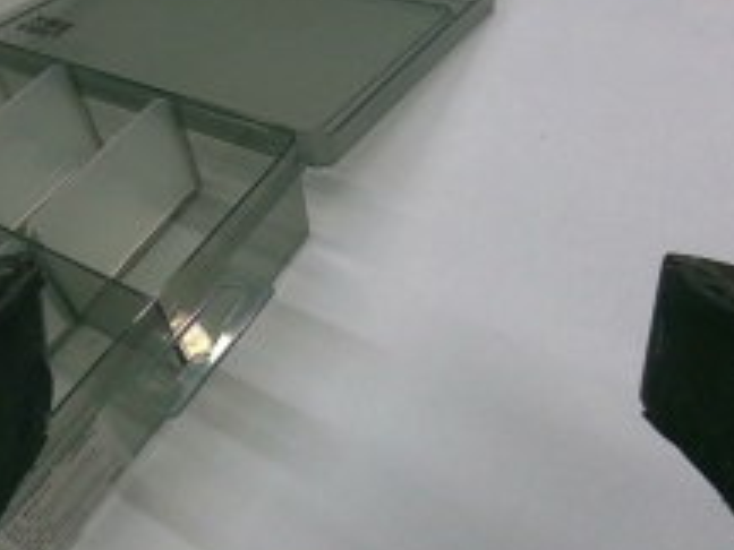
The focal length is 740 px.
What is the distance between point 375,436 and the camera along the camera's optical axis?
0.192 metres

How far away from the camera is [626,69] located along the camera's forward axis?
0.896ft

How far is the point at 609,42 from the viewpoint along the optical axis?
0.928 ft

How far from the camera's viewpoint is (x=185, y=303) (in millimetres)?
176

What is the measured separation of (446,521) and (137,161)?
135 mm

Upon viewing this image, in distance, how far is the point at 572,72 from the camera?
0.274 m

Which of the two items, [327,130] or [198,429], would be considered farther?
[327,130]

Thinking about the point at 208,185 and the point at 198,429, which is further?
the point at 208,185

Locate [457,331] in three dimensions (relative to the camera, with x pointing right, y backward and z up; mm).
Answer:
(24, -210, -15)

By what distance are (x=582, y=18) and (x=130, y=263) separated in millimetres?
196

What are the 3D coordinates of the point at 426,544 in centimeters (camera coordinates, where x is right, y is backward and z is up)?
(1.3, -17.5, -6.2)

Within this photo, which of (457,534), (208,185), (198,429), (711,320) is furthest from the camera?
(208,185)

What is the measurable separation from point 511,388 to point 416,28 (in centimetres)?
16.3

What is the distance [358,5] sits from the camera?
31.2 centimetres

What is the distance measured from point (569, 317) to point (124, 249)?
13.5cm

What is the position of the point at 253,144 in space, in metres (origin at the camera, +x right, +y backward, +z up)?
(-0.034, -0.218, 0.039)

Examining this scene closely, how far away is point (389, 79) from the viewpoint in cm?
25.2

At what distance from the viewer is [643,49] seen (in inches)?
10.99

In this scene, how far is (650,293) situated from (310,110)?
13.1cm

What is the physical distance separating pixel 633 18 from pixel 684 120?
0.059 m

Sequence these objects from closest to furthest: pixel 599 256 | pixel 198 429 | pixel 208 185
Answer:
pixel 198 429 < pixel 599 256 < pixel 208 185

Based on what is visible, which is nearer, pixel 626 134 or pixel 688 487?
pixel 688 487

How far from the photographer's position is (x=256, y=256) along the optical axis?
210mm
